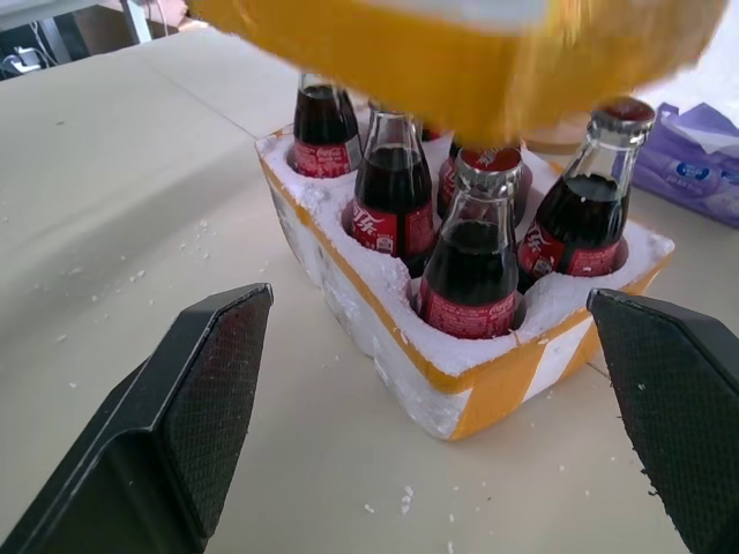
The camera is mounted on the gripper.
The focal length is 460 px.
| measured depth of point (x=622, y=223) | 0.244 m. |
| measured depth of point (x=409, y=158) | 0.256 m. |
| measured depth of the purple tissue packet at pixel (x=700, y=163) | 0.414 m. |
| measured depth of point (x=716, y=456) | 0.065 m. |
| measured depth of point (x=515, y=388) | 0.256 m. |
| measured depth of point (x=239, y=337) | 0.082 m. |
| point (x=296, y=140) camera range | 0.317 m. |
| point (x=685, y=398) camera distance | 0.070 m. |
